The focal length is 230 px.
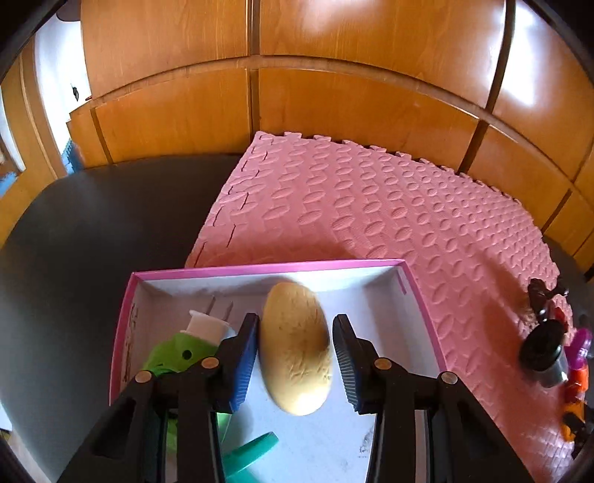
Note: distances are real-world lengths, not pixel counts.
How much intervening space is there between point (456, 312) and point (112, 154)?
0.682 metres

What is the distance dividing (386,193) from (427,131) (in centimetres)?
17.7

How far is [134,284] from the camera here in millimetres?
122

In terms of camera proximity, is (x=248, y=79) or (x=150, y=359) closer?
(x=150, y=359)

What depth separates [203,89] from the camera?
0.901 ft

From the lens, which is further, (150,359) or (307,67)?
(307,67)

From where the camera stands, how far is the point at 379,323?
0.150 meters

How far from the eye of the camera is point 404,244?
0.202 metres

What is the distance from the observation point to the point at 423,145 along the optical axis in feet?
1.017

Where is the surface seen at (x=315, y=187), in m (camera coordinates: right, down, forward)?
(0.022, -0.079, 0.242)

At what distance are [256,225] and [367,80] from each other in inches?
10.71

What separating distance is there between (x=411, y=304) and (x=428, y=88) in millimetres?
327

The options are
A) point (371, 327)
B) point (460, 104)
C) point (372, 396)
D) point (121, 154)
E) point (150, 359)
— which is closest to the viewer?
point (372, 396)

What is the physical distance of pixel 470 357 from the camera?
136mm

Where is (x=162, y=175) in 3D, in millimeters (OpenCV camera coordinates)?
(-218, -137, 311)

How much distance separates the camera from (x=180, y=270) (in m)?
0.131

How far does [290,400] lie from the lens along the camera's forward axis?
0.095m

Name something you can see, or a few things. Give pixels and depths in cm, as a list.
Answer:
- pink-rimmed white box [412, 294]: 13.8 cm
- golden egg [295, 346]: 10.6 cm
- green toy [175, 353]: 9.3 cm
